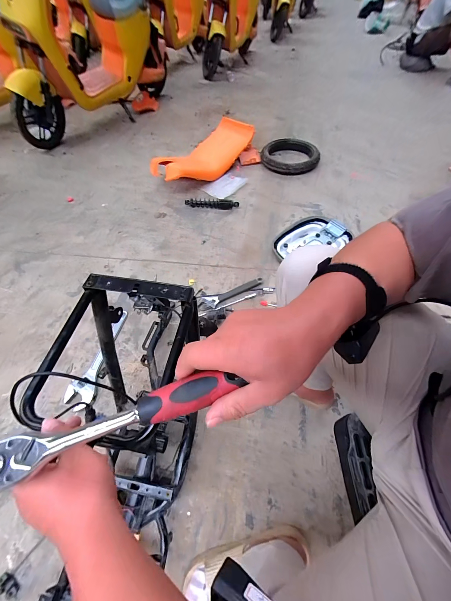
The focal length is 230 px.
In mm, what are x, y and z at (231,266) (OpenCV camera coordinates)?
(25, -151, 1030)

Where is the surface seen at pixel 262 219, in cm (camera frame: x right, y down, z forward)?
(18.9, -41.0, 118.7)

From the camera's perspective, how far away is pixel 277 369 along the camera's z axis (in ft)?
0.621

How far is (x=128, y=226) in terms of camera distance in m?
1.161

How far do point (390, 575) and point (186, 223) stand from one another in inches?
47.47

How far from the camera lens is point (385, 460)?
363 millimetres

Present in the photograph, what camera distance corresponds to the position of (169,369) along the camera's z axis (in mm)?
368

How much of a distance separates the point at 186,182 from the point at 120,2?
1.246 m

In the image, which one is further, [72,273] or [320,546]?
[72,273]

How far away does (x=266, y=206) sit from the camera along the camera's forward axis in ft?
4.042

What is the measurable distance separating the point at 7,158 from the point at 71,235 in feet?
3.204

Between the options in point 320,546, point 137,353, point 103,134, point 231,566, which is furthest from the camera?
point 103,134

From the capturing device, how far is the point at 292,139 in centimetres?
155.8

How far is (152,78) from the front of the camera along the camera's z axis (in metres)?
1.816

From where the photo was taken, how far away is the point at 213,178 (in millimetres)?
1395

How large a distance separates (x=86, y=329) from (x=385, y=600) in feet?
3.093

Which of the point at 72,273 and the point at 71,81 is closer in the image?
the point at 72,273

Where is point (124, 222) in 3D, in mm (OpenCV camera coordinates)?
(-512, -393, 1181)

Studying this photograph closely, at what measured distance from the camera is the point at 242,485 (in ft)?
2.017

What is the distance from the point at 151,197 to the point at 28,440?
129.9 centimetres

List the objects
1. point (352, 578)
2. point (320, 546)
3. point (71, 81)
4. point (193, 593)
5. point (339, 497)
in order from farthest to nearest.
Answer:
1. point (71, 81)
2. point (339, 497)
3. point (320, 546)
4. point (193, 593)
5. point (352, 578)

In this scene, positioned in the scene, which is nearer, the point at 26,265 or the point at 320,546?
the point at 320,546

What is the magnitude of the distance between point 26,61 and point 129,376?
1849mm
